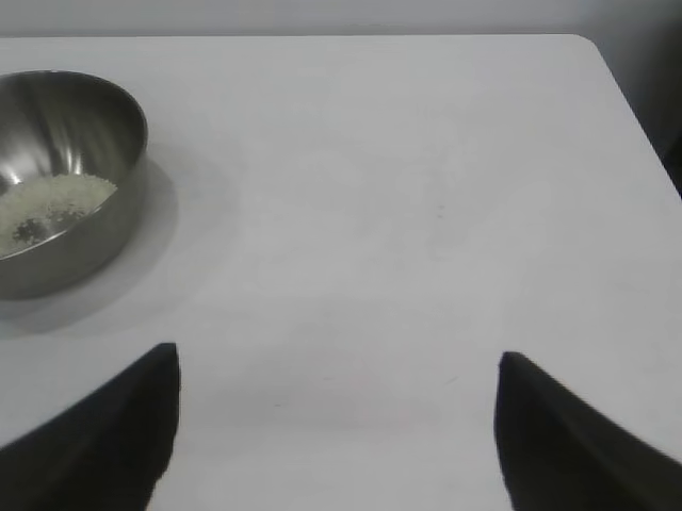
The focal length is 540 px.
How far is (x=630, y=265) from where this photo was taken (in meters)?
0.376

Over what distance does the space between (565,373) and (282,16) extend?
17.84 inches

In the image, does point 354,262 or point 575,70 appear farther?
point 575,70

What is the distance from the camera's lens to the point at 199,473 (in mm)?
288

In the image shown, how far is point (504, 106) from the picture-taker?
0.492 metres

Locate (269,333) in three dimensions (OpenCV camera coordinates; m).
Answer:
(-0.047, 0.056, 0.341)

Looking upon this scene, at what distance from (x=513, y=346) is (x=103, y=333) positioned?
0.829 feet

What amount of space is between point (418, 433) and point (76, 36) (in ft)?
1.722

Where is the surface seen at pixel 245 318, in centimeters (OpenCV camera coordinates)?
(-6.3, 4.8, 34.9)

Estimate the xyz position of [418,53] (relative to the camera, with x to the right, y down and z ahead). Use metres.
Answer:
(0.074, -0.190, 0.548)

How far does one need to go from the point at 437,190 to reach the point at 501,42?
0.763 feet

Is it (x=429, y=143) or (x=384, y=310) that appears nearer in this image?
(x=384, y=310)

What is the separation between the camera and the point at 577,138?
0.462m

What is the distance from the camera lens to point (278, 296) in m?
0.360

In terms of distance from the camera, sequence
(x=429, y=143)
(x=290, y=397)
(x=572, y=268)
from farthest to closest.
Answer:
1. (x=429, y=143)
2. (x=572, y=268)
3. (x=290, y=397)

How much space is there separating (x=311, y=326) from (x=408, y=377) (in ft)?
0.223

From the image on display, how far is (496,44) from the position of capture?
1.835ft

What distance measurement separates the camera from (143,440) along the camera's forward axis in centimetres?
10.1

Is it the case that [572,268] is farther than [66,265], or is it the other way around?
[572,268]

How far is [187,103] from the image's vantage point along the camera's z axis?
1.623ft

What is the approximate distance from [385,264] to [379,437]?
12.0 centimetres

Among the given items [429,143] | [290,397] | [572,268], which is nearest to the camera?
[290,397]

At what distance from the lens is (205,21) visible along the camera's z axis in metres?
0.587
